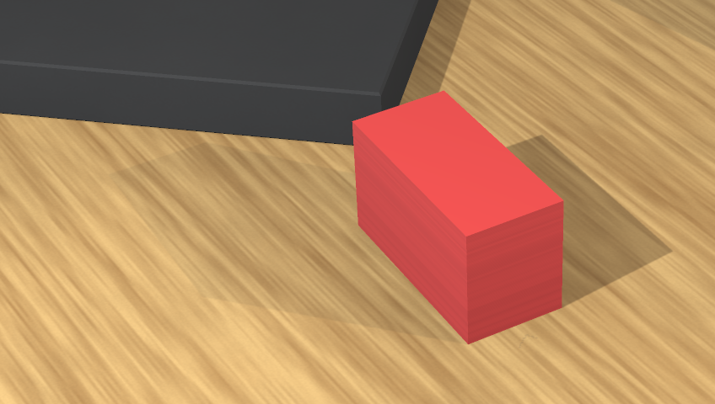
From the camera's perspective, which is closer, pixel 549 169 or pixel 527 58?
pixel 549 169

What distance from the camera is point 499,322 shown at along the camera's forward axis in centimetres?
54.1

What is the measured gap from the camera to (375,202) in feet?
1.86

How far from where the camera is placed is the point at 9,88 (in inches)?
24.98

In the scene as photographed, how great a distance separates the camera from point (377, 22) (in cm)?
63.7

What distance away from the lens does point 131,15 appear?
0.65 metres

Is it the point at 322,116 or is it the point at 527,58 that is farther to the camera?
the point at 527,58

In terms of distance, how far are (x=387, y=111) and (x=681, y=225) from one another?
92 millimetres

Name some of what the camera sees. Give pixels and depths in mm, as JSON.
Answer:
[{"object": "block", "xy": [459, 215], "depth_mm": 525}]

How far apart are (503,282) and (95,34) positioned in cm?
17.9

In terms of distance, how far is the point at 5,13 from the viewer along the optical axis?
653 mm

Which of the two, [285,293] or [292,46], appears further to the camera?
[292,46]

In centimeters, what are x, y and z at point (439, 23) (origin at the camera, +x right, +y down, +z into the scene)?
(2.8, -6.1, 67.5)

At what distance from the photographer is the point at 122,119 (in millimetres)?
631

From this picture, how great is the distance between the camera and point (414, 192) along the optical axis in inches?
21.22

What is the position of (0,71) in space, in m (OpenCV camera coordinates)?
(-0.113, -0.041, 0.631)

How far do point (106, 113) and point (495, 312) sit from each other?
16.1 cm

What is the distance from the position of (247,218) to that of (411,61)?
0.09 meters
